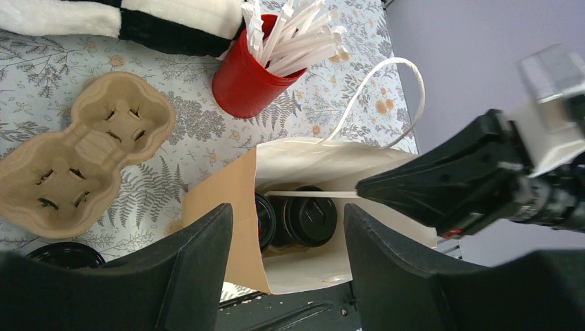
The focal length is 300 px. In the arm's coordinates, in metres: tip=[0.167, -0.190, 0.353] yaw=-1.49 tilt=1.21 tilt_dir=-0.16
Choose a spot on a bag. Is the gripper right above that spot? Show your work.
Bag: at (287, 163)
Going straight down, the gripper lands at: (163, 233)
Gap right in the image: about 0.090 m
Gap up in the image: about 0.073 m
Image right, in the arm's axes = (cos(yaw), sin(yaw)) = (cos(-1.49), sin(-1.49)) = (0.081, -0.997)
Image up, in the arm's axes = (-sin(yaw), cos(yaw)) = (0.997, 0.081)
Move = gap right * image right + gap up * image up = 0.090 * (0.081, -0.997) + 0.073 * (0.997, 0.081) = (0.080, -0.084) m
New position = tip + move = (0.167, -0.190) + (0.080, -0.084) = (0.247, -0.274) m
Distance to move = sqrt(0.080^2 + (-0.084)^2) = 0.116 m
Lined up (within 0.02 m)? 0.116 >= 0.02, so no
